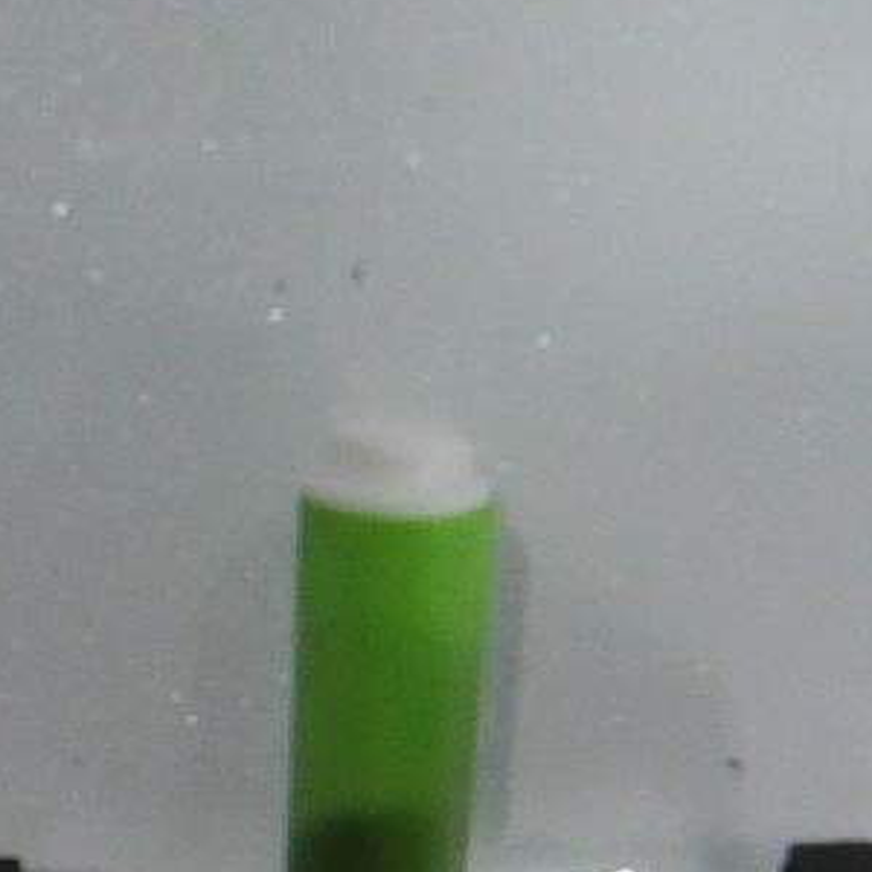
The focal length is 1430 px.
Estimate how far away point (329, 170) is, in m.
0.115
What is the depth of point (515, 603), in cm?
12.4
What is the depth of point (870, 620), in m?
0.126
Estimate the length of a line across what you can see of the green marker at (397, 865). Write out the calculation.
Real size ≈ 1.5 cm
Edges: (289, 861), (464, 868)
Size in pixels = √((464 − 289)² + (868 − 861)²) = 175 px
